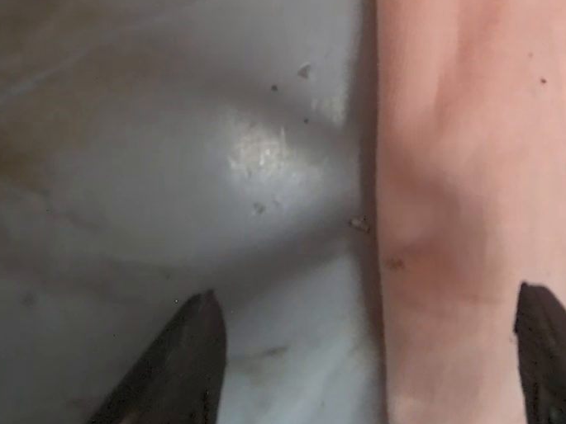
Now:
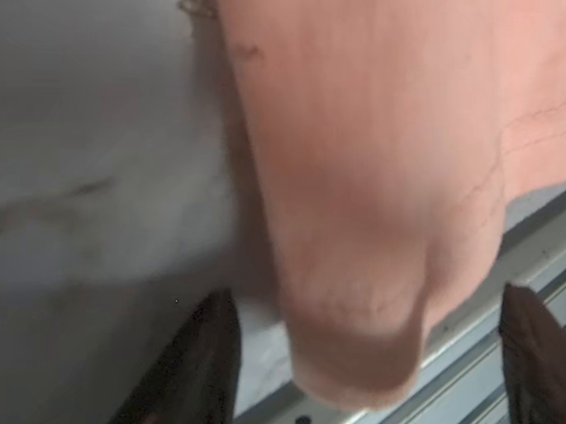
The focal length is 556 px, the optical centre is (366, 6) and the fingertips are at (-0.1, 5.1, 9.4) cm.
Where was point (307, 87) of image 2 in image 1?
[433, 294]
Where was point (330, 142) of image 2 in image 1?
[446, 339]
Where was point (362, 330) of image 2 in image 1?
out of view
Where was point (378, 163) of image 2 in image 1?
[480, 360]
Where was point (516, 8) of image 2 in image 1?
out of view
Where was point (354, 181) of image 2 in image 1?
[461, 373]
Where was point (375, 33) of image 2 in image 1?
[485, 260]
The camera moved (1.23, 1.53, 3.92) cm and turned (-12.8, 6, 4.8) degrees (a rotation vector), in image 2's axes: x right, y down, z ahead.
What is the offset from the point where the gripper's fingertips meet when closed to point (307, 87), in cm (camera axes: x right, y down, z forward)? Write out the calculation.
Same point in image 1: (433, 294)
Lens distortion: small
Corrected for the turn = (433, 294) rotated by (12.8, -6, -4.8) degrees = (388, 145)
Parallax in x = 388 − 307 = 81 px
Pixels from centre = 388 − 366 = 22 px
Depth = (focal length × move right − pixels from centre × move ahead) / parallax = (556 × 1.23 − 22 × 3.92) / 81 = (683.88 − 86.24) / 81 = 597.64 / 81 = 7.4 cm
Right of the camera = (x − centre x) × depth / focal length = (307 − 366) × 7.4 / 556 = -0.8 cm
Down from the camera = (y − centre y) × depth / focal length = (87 − 6) × 7.4 / 556 = 1.1 cm
Offset = (right, down, depth) − fingertips = (-0.8, 1.1, 7.4) − (-0.1, 5.1, 9.4) = (-0.7, -4.0, -2.0) cm
If I closed now, would that point be between the fingertips? no
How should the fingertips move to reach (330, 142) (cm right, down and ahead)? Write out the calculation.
Same point in image 1: (446, 339)
Lens distortion: small
Corrected for the turn = (446, 339) rotated by (12.8, -6, -4.8) degrees = (402, 181)
Parallax in x = 402 − 330 = 72 px
Pixels from centre = 402 − 366 = 36 px
Depth = (focal length × move right − pixels from centre × move ahead) / parallax = (556 × 1.23 − 36 × 3.92) / 72 = (683.88 − 141.12) / 72 = 542.76 / 72 = 7.5 cm
Right of the camera = (x − centre x) × depth / focal length = (330 − 366) × 7.5 / 556 = -0.5 cm
Down from the camera = (y − centre y) × depth / focal length = (142 − 6) × 7.5 / 556 = 1.8 cm
Offset = (right, down, depth) − fingertips = (-0.5, 1.8, 7.5) − (-0.1, 5.1, 9.4) = (-0.4, -3.3, -1.9) cm
If I closed now, would that point be between the fingertips? no
